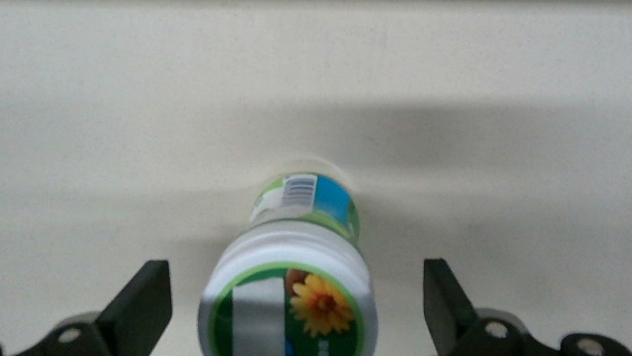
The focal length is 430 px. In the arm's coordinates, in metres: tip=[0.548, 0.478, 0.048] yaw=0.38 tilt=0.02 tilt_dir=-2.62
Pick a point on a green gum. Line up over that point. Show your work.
Green gum: pixel (290, 293)
Going straight down, the gripper lands at: (299, 262)
Gap right in the image ≈ 0.001 m
Gap up in the image ≈ 0.005 m (as if seen from straight overhead; perspective puts the point's pixel below the landing spot)
Image right, in the arm's axes = (cos(yaw), sin(yaw)) = (cos(0.38), sin(0.38)) = (0.929, 0.371)
Image up, in the arm's axes = (-sin(yaw), cos(yaw)) = (-0.371, 0.929)
Move = gap right × image right + gap up × image up = 0.001 × (0.929, 0.371) + 0.005 × (-0.371, 0.929) = (-0.001, 0.005) m
Goal = tip + move = (0.548, 0.478) + (-0.001, 0.005) = (0.547, 0.483) m
Length of the move = √((-0.001)² + 0.005²) = 0.005 m
Lined up before moving (within 0.02 m)? 0.005 < 0.02, so yes
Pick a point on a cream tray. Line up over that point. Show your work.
Cream tray: pixel (500, 91)
Going straight down, the gripper lands at: (299, 262)
Gap right in the image ≈ 0.090 m
Gap up in the image ≈ 0.056 m
Image right, in the arm's axes = (cos(yaw), sin(yaw)) = (cos(0.38), sin(0.38)) = (0.929, 0.371)
Image up, in the arm's axes = (-sin(yaw), cos(yaw)) = (-0.371, 0.929)
Move = gap right × image right + gap up × image up = 0.090 × (0.929, 0.371) + 0.056 × (-0.371, 0.929) = (0.063, 0.085) m
Goal = tip + move = (0.548, 0.478) + (0.063, 0.085) = (0.611, 0.563) m
Length of the move = √(0.063² + 0.085²) = 0.106 m
Lined up before moving (within 0.02 m)? 0.106 ≥ 0.02, so no
